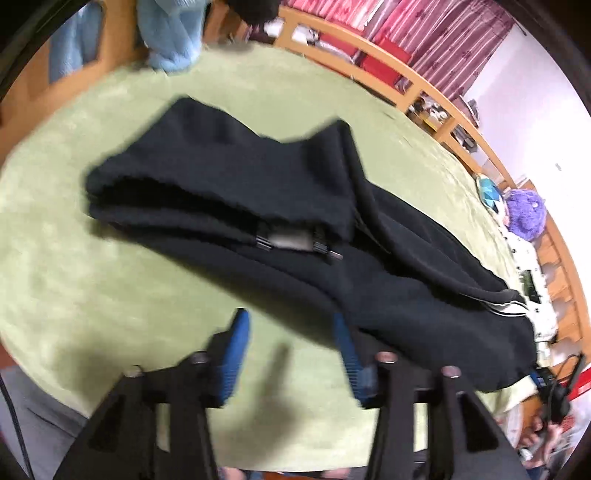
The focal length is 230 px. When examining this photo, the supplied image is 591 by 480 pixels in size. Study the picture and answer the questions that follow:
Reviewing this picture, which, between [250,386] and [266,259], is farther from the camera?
[266,259]

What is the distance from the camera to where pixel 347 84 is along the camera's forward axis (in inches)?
28.68

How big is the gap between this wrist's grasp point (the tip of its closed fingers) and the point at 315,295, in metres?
0.043

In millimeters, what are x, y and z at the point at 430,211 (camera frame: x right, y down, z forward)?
(303, -101, 426)

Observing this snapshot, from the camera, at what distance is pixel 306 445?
130 mm

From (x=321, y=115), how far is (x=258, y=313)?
0.476 m

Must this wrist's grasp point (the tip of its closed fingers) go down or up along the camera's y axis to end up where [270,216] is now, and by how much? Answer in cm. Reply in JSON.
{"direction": "up", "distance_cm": 6.4}

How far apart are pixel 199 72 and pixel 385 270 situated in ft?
1.897

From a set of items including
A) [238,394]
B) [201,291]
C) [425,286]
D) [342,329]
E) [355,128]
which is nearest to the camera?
[342,329]

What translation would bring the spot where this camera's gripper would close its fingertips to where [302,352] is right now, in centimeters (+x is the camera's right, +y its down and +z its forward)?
(0.8, 4.0, 3.9)

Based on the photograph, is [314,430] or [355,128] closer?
[314,430]

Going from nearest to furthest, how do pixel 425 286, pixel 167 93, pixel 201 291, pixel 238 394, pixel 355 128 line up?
pixel 238 394 → pixel 201 291 → pixel 425 286 → pixel 167 93 → pixel 355 128

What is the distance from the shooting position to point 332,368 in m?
0.172

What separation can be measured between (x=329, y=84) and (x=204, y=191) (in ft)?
2.623

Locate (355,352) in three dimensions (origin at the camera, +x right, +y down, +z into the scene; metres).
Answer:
(0.025, 0.038, 0.082)

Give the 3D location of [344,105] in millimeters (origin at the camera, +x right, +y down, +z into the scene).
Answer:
(158, -467, 572)

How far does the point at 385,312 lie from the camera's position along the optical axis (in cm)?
19.4

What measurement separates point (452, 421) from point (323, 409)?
0.131 m

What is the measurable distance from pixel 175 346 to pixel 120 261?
0.262 feet

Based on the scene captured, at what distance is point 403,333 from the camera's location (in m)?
0.188

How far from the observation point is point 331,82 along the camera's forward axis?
0.673 m

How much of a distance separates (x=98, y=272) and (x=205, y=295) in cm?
9.1

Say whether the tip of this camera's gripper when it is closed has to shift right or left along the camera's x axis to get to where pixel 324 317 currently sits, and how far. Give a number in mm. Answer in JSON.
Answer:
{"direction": "right", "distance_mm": 28}

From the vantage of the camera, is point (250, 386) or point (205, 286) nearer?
point (250, 386)

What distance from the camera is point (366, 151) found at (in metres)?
0.432

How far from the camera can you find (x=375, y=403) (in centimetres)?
6.6

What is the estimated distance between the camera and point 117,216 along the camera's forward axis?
0.140 m
